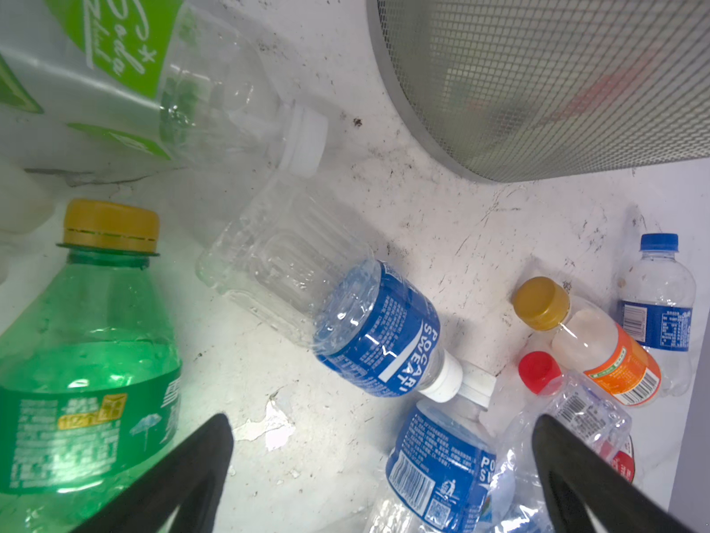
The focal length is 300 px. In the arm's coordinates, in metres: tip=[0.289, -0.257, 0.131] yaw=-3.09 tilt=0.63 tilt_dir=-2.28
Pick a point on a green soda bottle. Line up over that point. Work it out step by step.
Green soda bottle: pixel (72, 392)
Where the gripper would land: (319, 360)
Error right in the picture ~ -0.090 m
Error up in the picture ~ 0.010 m (measured in the arm's xy plane; from this camera angle, the point appears below the landing spot)
Picture right, in the arm's axes = (cos(yaw), sin(yaw)) = (cos(-3.09), sin(-3.09)) = (-0.999, -0.052)
Picture up, in the arm's axes = (-sin(yaw), cos(yaw)) = (0.052, -0.999)
Move = error right * picture right + error up * picture up = -0.090 * (-0.999, -0.052) + 0.010 * (0.052, -0.999) = (0.090, -0.005) m
Goal = tip + move = (0.289, -0.257) + (0.090, -0.005) = (0.379, -0.262) m
Length of the move = sqrt(0.090**2 + (-0.005)**2) = 0.090 m
Lined up to begin with (within 0.02 m)? 0.090 >= 0.02, so no
